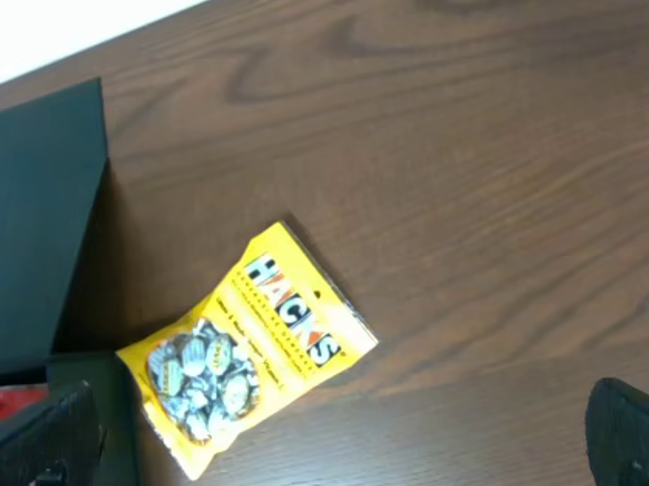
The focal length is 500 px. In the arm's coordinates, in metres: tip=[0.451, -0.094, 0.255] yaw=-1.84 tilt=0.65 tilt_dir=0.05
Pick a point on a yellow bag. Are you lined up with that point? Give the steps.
Yellow bag: at (272, 335)
Spot straight below the gripper: (426, 353)
Gap right in the image ≈ -0.104 m
Gap up in the image ≈ 0.011 m
Image right, in the arm's axes = (cos(yaw), sin(yaw)) = (cos(-1.84), sin(-1.84)) = (-0.266, -0.964)
Image up, in the arm's axes = (-sin(yaw), cos(yaw)) = (0.964, -0.266)
Move = gap right * image right + gap up * image up = -0.104 * (-0.266, -0.964) + 0.011 * (0.964, -0.266) = (0.038, 0.097) m
Goal = tip + move = (0.451, -0.094) + (0.038, 0.097) = (0.489, 0.003) m
Length of the move = sqrt(0.038^2 + 0.097^2) = 0.104 m
Lined up (within 0.02 m)? 0.104 >= 0.02, so no
